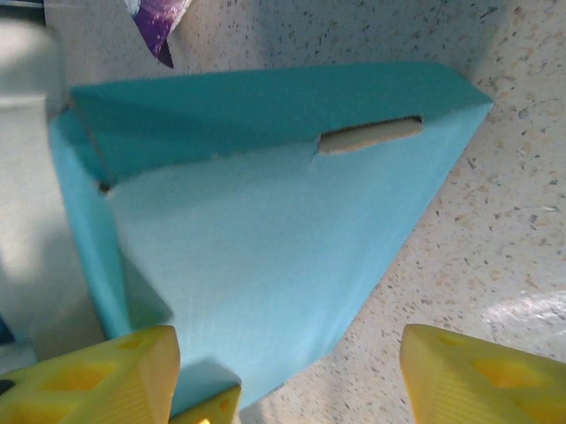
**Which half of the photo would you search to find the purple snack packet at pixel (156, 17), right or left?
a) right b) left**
b) left

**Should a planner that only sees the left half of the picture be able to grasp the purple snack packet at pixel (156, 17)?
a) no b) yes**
b) yes

